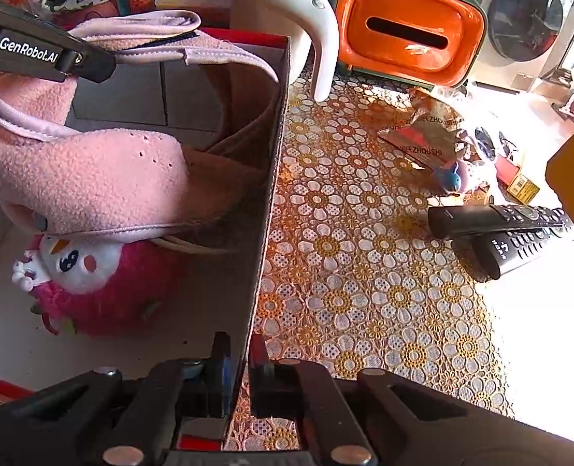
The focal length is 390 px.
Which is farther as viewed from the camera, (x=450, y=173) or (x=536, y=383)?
(x=450, y=173)

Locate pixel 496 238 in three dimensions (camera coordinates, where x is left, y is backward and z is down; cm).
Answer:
(-18.4, -30.3, 0.3)

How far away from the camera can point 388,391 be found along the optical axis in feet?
0.248

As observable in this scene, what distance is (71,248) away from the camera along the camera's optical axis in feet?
0.544

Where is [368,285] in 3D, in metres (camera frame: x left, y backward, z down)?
(-0.059, -0.276, 0.037)

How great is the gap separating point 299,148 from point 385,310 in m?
0.166

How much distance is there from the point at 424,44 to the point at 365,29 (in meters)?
0.072

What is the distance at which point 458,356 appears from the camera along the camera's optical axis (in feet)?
0.830

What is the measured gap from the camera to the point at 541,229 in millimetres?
325

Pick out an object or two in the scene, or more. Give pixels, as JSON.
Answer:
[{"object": "box wall", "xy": [268, 194]}]

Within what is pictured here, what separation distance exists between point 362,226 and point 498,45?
1.732m

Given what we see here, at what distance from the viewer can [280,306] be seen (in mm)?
256

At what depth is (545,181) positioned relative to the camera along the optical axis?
355 mm

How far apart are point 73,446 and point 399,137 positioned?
15.11 inches

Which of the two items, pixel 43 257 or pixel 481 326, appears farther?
pixel 481 326

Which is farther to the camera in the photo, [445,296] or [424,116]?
[424,116]

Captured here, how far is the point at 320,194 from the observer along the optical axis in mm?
320

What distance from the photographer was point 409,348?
252mm
